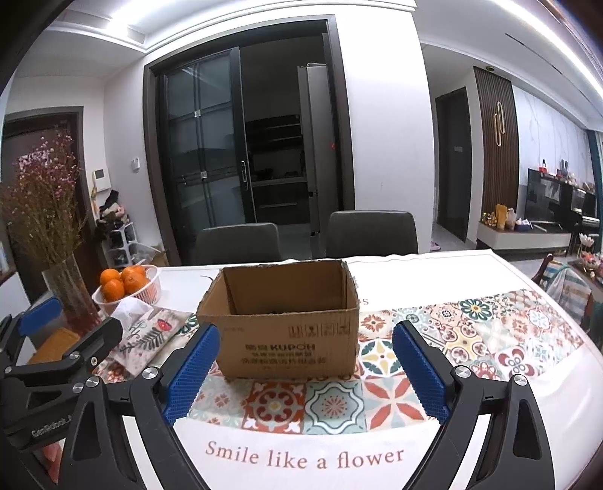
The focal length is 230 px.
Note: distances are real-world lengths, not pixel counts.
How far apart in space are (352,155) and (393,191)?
36.4 cm

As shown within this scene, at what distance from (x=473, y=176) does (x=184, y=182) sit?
311.0 centimetres

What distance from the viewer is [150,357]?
37.1 cm

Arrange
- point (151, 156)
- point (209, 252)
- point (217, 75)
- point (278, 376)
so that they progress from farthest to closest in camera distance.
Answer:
1. point (151, 156)
2. point (217, 75)
3. point (209, 252)
4. point (278, 376)

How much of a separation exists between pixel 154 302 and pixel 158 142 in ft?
5.119

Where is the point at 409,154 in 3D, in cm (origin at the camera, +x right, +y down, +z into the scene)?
(69.6, -70.1, 133.0)

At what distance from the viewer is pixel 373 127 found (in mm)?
1275

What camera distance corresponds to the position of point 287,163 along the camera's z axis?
10.949 ft

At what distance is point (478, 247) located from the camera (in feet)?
7.382

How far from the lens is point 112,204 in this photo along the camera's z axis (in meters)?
1.493

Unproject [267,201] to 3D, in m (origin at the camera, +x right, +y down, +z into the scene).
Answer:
(-0.585, -0.888, 3.469)

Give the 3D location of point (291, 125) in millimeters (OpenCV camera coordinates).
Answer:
(-203, -2016, 3072)

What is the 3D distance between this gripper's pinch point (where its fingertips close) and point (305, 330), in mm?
178

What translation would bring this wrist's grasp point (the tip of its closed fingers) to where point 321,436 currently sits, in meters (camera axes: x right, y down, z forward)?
(0.022, 0.209, 0.125)

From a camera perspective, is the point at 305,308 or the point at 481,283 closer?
the point at 305,308

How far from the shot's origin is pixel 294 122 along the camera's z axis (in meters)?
3.052

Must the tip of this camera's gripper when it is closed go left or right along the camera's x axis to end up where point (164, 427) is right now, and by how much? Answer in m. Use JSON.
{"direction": "left", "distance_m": 0.044}

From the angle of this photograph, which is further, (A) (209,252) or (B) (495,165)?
(B) (495,165)

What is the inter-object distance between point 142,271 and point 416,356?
83.5 cm

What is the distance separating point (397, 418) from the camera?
262 millimetres

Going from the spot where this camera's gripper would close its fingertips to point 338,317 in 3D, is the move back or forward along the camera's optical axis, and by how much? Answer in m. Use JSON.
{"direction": "forward", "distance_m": 0.158}

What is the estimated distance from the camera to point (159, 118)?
4.443 ft

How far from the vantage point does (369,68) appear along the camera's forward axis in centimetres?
109.0

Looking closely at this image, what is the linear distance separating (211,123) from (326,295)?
5.310 feet

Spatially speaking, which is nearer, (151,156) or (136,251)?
(151,156)

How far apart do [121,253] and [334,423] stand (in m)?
2.073

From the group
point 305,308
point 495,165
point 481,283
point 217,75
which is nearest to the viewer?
point 305,308
